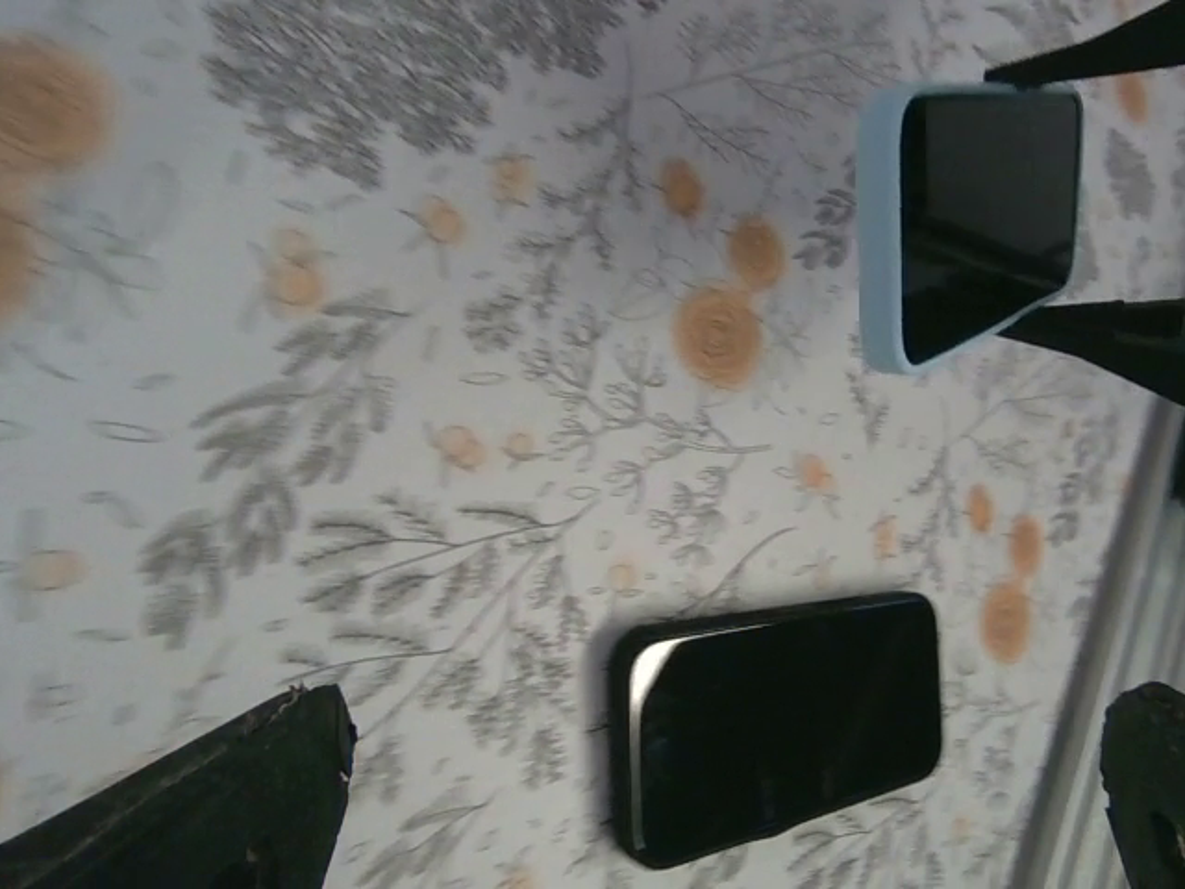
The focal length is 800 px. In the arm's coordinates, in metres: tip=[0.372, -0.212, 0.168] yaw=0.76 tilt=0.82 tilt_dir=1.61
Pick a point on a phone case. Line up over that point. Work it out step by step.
Phone case: pixel (884, 206)
Where the gripper would land: (402, 637)
Offset right in the picture ≈ 0.083 m
Offset up in the picture ≈ 0.105 m
Picture right, in the arm's axes = (cos(yaw), sin(yaw)) = (cos(0.76), sin(0.76)) = (0.725, 0.689)
Picture up, in the arm's axes = (-sin(yaw), cos(yaw)) = (-0.689, 0.725)
Move = offset right × picture right + offset up × picture up = 0.083 × (0.725, 0.689) + 0.105 × (-0.689, 0.725) = (-0.012, 0.133) m
Target = tip + move = (0.372, -0.212) + (-0.012, 0.133) = (0.360, -0.079) m
Length of the move = √((-0.012)² + 0.133²) = 0.134 m
Lined up already (within 0.02 m)? 0.134 ≥ 0.02, so no
